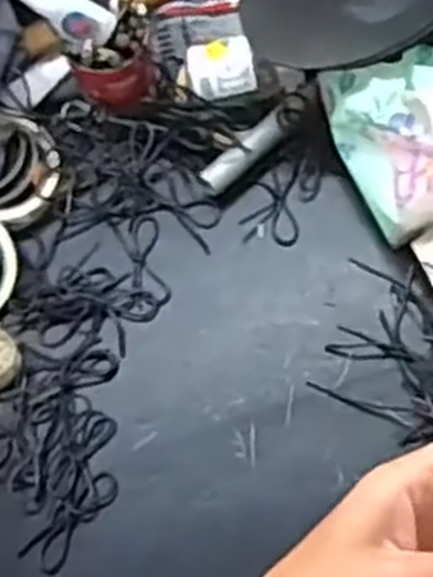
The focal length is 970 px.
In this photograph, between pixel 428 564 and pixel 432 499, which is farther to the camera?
pixel 432 499

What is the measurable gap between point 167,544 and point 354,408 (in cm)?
16.0

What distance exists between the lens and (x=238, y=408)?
68.8 cm

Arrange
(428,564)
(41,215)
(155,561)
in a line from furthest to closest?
(41,215), (155,561), (428,564)

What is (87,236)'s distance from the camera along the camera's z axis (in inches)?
29.57

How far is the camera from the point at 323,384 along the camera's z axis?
2.258ft

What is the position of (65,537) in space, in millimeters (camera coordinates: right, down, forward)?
(-102, 172, 673)

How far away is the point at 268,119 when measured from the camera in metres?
0.74

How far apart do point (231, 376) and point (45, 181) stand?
8.15 inches

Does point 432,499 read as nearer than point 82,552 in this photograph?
Yes

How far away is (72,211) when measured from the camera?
0.76 metres

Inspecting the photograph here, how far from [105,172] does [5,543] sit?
284 mm

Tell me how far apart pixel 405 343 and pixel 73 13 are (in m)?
0.33

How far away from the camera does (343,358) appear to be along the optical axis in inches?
27.33

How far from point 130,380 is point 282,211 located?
6.73 inches

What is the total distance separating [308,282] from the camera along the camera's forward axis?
2.355ft

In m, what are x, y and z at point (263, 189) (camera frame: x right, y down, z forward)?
(0.037, -0.075, 0.752)

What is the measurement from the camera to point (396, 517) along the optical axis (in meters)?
0.32

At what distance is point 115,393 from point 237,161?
19.3cm

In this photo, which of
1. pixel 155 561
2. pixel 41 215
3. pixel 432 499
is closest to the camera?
pixel 432 499

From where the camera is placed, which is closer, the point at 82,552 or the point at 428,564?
the point at 428,564

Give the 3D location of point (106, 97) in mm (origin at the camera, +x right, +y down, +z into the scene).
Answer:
(-80, -141, 747)

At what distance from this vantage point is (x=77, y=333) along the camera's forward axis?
725mm
